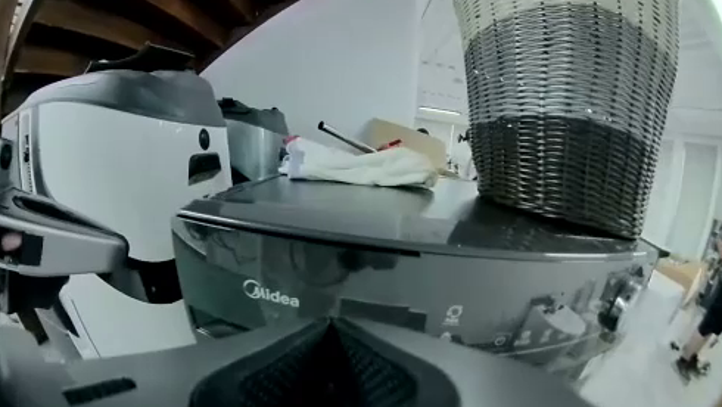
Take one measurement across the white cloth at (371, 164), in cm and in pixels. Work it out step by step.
Real size: about 29.4 cm
Edge pixels: (286, 156), (435, 171)
Size in the image = sqrt((435 - 286)^2 + (171 - 156)^2) = 150 px
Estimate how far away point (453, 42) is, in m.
2.44
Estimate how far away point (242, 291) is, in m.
0.17
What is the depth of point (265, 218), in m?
0.17
